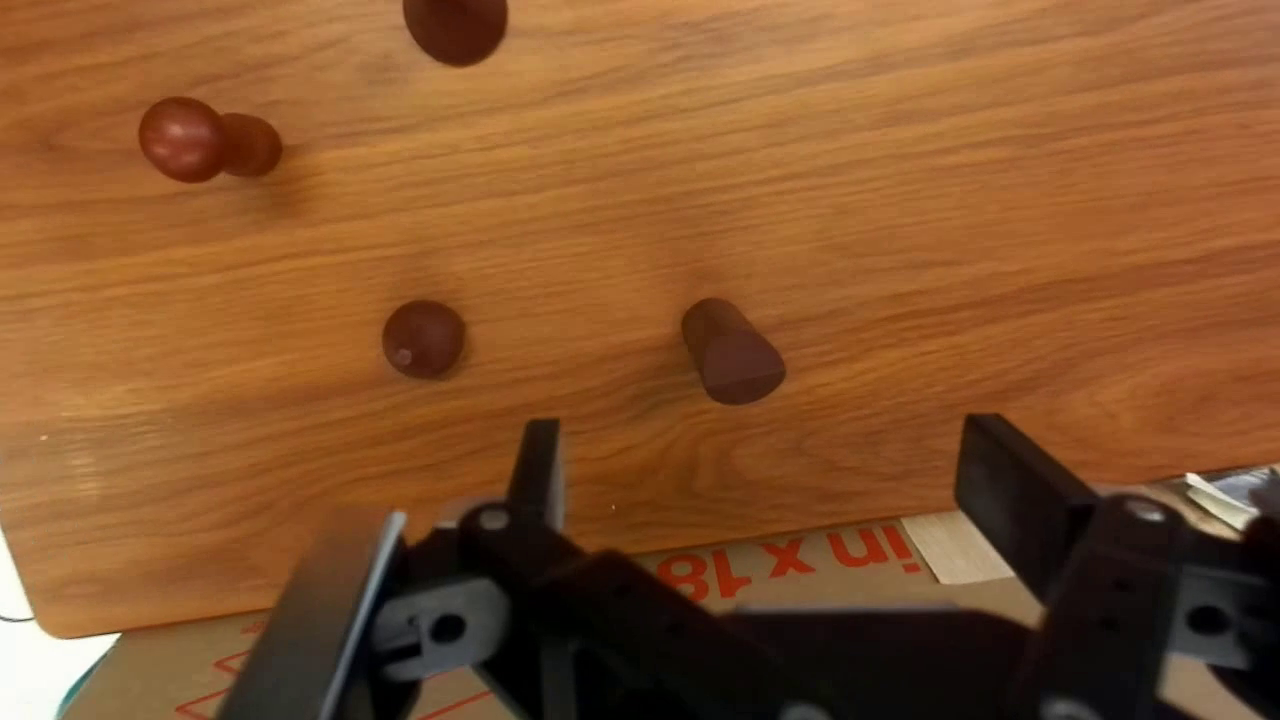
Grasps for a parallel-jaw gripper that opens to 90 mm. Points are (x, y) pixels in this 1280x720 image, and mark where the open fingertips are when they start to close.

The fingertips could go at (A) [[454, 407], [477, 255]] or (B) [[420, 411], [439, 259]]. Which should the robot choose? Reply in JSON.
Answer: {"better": "B", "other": "slips"}

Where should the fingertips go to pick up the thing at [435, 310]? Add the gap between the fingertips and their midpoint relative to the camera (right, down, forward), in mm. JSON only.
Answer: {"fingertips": [[384, 286], [469, 383]], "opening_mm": 54, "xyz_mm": [-91, -11, 312]}

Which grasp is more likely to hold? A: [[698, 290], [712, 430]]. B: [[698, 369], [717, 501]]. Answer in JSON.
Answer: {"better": "A", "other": "finger_hits_object"}

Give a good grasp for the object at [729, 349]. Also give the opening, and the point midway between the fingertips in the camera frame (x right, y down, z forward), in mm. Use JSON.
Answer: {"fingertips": [[672, 387], [791, 322]], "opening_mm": 50, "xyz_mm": [33, -3, 270]}

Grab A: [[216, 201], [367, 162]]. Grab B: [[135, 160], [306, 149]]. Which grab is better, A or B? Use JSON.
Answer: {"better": "B", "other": "slips"}

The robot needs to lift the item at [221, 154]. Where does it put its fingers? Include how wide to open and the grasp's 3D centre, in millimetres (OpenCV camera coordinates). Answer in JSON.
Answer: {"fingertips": [[214, 70], [222, 210]], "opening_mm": 50, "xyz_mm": [-157, -82, 272]}

